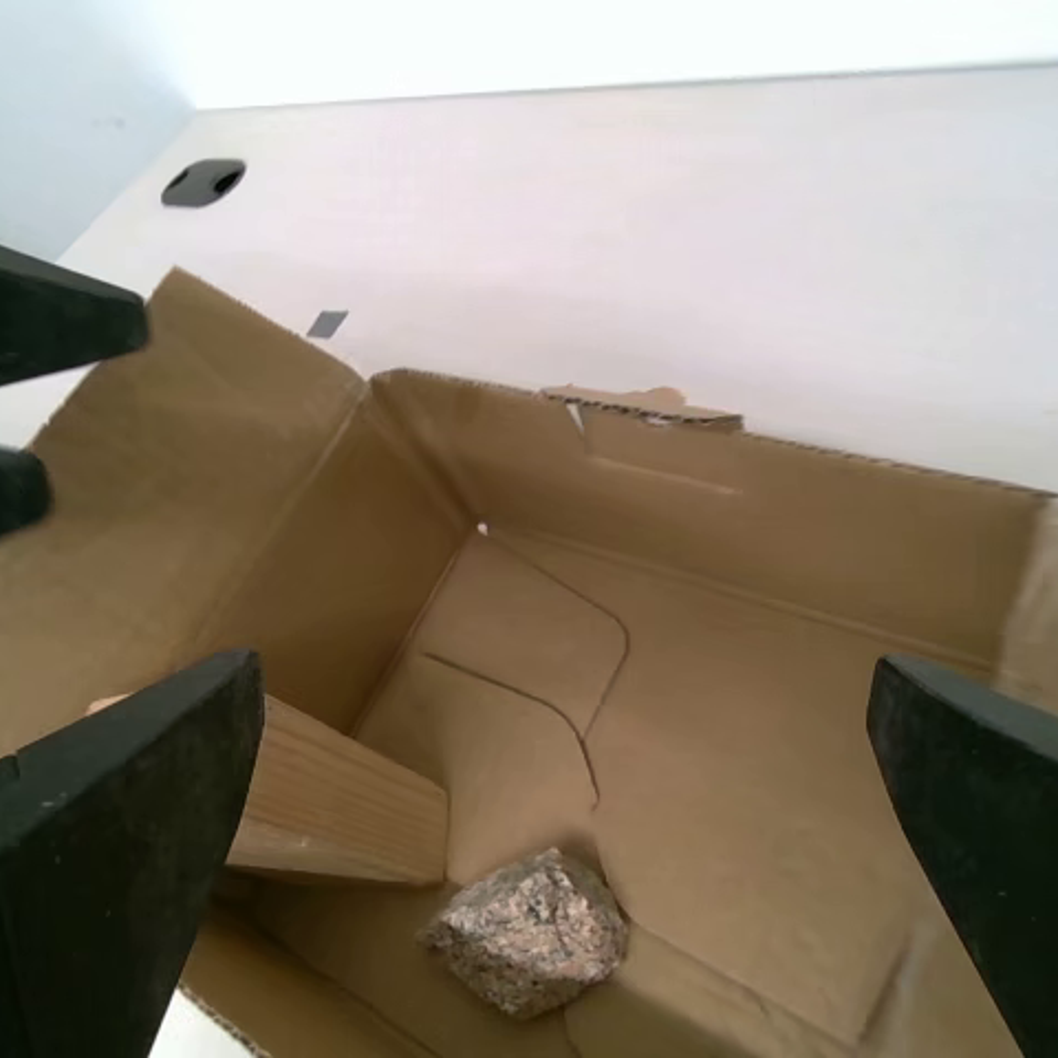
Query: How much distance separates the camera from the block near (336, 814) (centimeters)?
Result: 25.8 cm, roughly.
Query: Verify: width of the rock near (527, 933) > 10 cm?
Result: nope
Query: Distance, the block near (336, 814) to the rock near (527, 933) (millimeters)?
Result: Around 72 mm, point to point.
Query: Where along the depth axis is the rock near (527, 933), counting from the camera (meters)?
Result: I'd say 0.270 m.
